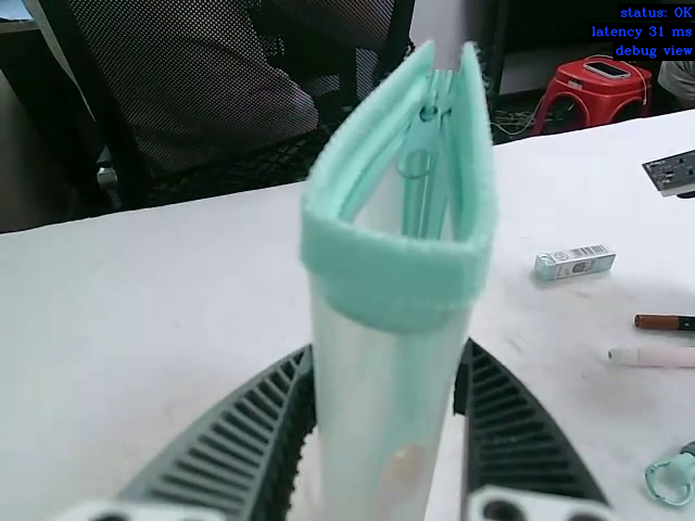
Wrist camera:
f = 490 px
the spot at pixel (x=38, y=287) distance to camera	397 mm
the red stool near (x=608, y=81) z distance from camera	1339 mm
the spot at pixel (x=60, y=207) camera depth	1288 mm
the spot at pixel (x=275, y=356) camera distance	328 mm
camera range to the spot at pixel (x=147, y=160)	643 mm
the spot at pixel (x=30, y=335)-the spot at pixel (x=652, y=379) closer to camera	the spot at pixel (x=652, y=379)
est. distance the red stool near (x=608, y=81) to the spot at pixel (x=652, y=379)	1294 mm
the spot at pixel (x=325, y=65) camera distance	600 mm
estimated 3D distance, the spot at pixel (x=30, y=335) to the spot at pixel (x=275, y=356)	181 mm
